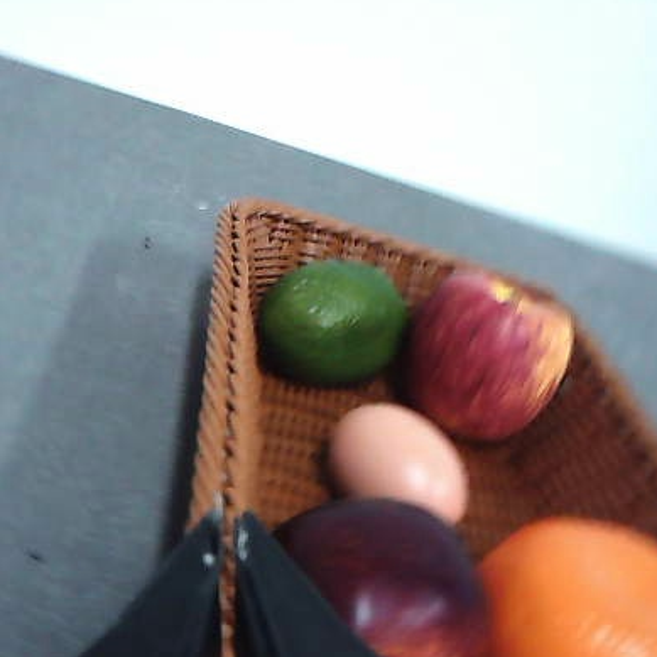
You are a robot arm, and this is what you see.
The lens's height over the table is 21 centimetres.
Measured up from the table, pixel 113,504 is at 0 centimetres.
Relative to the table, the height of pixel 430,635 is 6 centimetres.
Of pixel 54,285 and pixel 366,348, pixel 54,285 is lower.
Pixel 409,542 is 7 centimetres above the table.
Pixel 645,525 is 4 centimetres above the table.
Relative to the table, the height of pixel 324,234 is 6 centimetres.
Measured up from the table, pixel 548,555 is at 6 centimetres.
